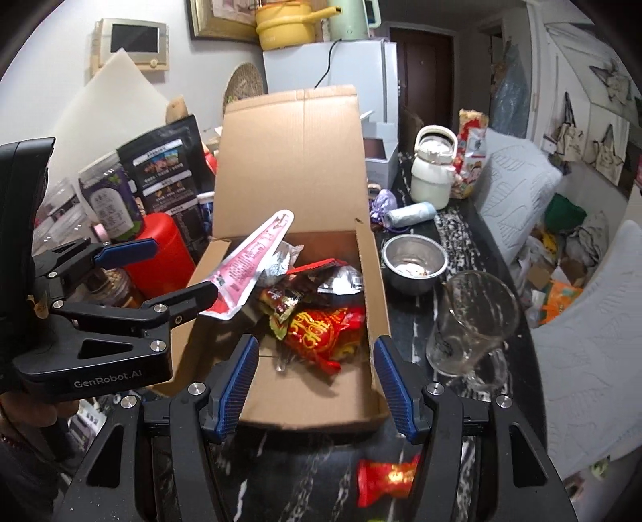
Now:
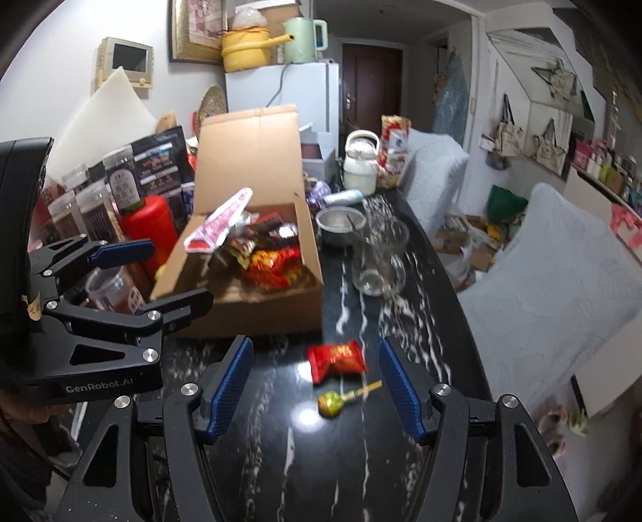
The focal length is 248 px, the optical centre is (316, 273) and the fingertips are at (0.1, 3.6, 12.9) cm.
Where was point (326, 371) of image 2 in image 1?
[378, 498]
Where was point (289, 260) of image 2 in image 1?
[345, 333]
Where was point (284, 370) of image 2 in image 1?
[325, 480]
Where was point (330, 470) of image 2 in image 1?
out of view
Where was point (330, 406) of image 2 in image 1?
out of view
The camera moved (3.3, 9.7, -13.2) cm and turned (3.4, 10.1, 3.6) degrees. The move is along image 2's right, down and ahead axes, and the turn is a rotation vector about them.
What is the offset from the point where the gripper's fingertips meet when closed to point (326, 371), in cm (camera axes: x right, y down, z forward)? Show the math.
Same point in image 1: (378, 498)
Lens distortion: too large to triangulate
Depth ≈ 28.2 cm
Right of the camera ≈ 1.2 cm
Down from the camera ≈ 11.7 cm
From the fingertips = (right, down, depth) - fingertips = (1.2, 11.7, 28.2) - (0.1, 3.6, 12.9) = (1.1, 8.1, 15.3) cm
Between the fingers? no
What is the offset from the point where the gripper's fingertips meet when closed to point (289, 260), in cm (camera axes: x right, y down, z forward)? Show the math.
Same point in image 1: (345, 333)
Lens distortion: small
Corrected for the turn = (345, 333) rotated by (-3.4, -10.1, -3.6) degrees = (305, 348)
Disparity in y = 348 - 260 = 88 px
Pixels from centre = 348 - 273 = 75 px
Depth = (focal length · move down - pixels from centre · move ahead) / disparity = (248 · 9.7 - 75 · (-13.2)) / 88 = (2405.6 - (-990)) / 88 = 3395.6 / 88 = 38.6 cm
Right of the camera = (x - centre x) · depth / focal length = (289 - 316) · 38.6 / 248 = -4.2 cm
Down from the camera = (y - centre y) · depth / focal length = (260 - 273) · 38.6 / 248 = -2.0 cm
From the fingertips = (right, down, depth) - fingertips = (-4.2, -2.0, 38.6) - (0.1, 3.6, 12.9) = (-4.3, -5.6, 25.7) cm
Between the fingers? no
